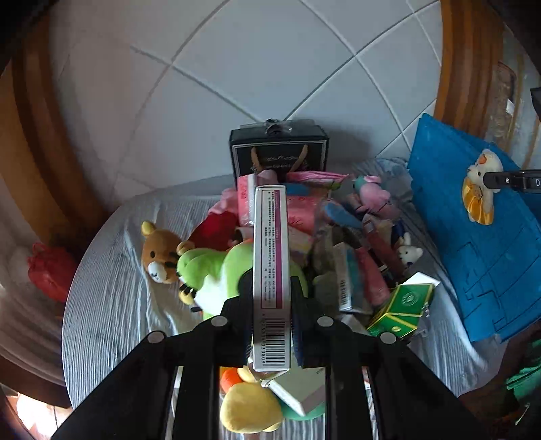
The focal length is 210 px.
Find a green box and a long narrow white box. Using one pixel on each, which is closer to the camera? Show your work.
Green box: at (399, 316), depth ≈ 20.0 cm
Long narrow white box: at (271, 248), depth ≈ 11.2 cm
Compare the depths: 11.2 < 20.0
Closer to the camera: long narrow white box
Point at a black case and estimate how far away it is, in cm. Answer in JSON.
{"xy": [279, 143], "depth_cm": 51.6}
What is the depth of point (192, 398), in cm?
4.2
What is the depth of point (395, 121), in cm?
67.7
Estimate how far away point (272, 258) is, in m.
0.109
